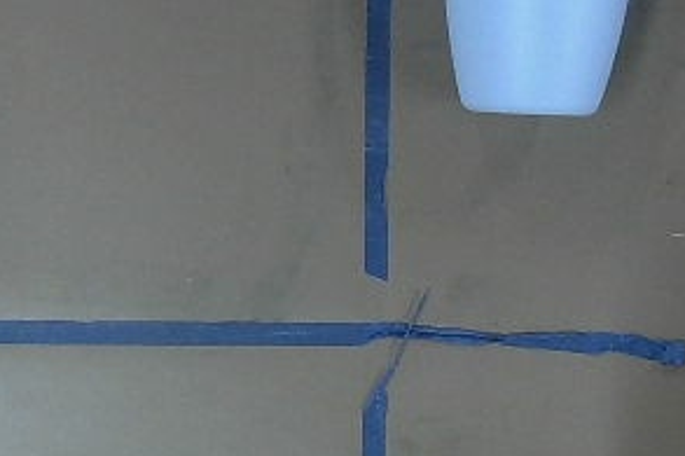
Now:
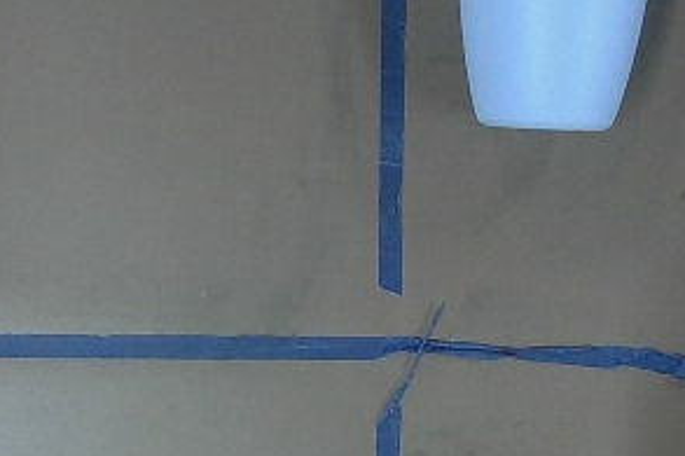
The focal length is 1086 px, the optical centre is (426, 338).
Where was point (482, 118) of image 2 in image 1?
[467, 103]
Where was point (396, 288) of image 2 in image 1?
[381, 274]
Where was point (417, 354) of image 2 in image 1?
[403, 340]
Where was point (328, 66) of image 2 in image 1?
[313, 52]
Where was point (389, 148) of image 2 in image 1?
[374, 134]
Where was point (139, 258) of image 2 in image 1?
[123, 244]
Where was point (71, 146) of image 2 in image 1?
[55, 131]
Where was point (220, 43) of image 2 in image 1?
[205, 28]
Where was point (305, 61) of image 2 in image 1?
[289, 47]
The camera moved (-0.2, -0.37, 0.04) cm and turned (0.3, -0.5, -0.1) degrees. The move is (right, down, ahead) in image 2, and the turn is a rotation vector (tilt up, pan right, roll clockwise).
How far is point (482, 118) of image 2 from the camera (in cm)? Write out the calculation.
Match in image 1: (467, 103)
Lens distortion: small
With the camera's turn undone = (467, 103) rotated by (-0.3, 0.5, 0.1) degrees = (477, 109)
Disparity in y = 109 - 118 = -9 px, too small to triangulate
Estimated depth ≈ 41.1 cm
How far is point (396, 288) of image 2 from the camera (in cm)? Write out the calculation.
Match in image 1: (381, 274)
Lens distortion: small
With the camera's turn undone = (381, 274) rotated by (-0.3, 0.5, 0.1) degrees = (391, 280)
Disparity in y = 280 - 288 = -8 px, too small to triangulate
Estimated depth ≈ 45.4 cm
